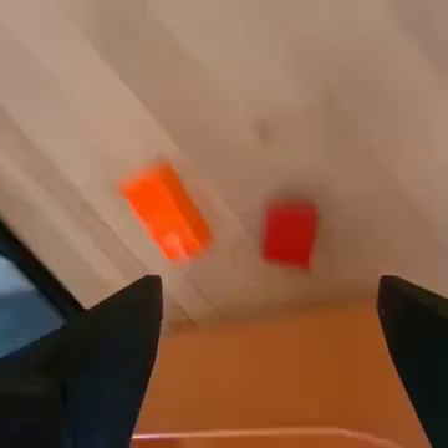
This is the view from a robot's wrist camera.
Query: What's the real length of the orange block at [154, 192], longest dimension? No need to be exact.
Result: Around 7 centimeters
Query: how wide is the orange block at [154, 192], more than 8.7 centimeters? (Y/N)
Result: N
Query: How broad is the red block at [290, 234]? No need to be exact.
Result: Around 3 centimeters
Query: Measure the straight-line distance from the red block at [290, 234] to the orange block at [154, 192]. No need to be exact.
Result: Around 9 centimeters
